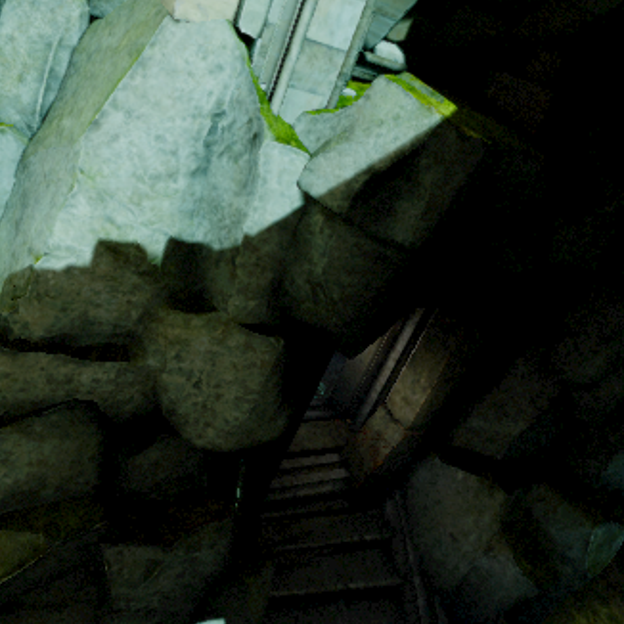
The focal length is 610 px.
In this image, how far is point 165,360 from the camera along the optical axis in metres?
5.73

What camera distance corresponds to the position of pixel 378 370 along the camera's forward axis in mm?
10640

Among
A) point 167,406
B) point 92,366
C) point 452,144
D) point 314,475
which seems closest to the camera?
point 452,144

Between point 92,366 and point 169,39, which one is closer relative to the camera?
point 169,39

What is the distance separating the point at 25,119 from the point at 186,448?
3.58 m

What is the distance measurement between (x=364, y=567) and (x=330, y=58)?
312 inches

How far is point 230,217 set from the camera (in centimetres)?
534

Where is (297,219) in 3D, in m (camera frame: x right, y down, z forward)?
(-0.13, -0.82, 5.31)

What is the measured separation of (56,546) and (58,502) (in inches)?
15.4

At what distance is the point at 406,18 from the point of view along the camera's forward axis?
5.43 metres

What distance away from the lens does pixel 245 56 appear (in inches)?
192

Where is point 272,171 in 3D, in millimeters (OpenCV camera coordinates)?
(-332, -1184, 5059)

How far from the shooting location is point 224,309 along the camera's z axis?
5.63 meters

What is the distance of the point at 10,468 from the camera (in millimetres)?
5543

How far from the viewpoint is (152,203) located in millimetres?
5208

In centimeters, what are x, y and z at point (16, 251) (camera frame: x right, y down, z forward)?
(-262, -54, 538)

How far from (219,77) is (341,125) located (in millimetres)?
1058

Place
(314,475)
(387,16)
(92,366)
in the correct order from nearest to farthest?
(387,16), (92,366), (314,475)

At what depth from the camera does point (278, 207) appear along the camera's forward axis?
5222 millimetres

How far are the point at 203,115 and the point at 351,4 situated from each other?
58.1 inches

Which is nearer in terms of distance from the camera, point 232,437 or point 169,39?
point 169,39

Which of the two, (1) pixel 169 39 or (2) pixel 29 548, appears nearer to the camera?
(1) pixel 169 39

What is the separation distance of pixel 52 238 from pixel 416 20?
12.2 ft
